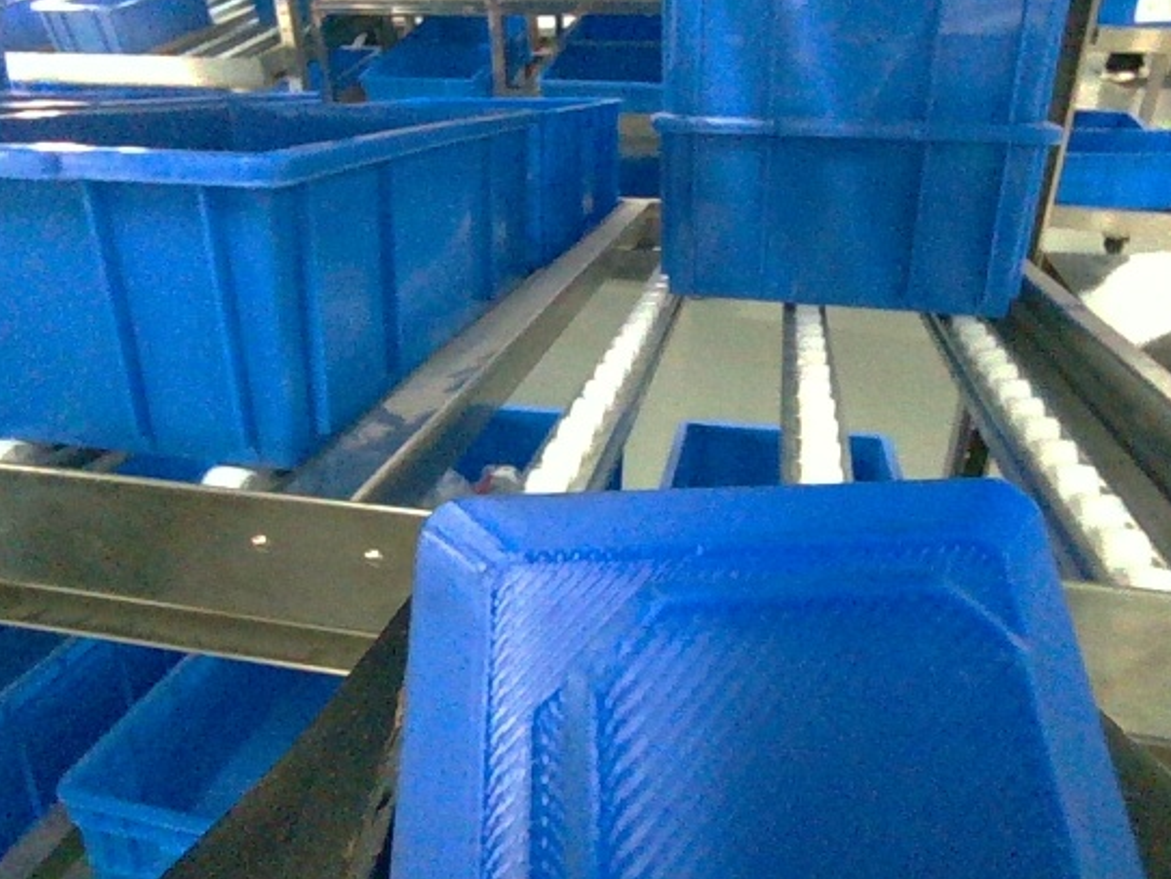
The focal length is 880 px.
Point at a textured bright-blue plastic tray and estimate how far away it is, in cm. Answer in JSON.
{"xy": [757, 698], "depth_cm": 6.1}
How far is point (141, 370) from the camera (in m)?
0.473
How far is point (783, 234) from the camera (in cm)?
80.9
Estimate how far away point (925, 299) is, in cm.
80.2
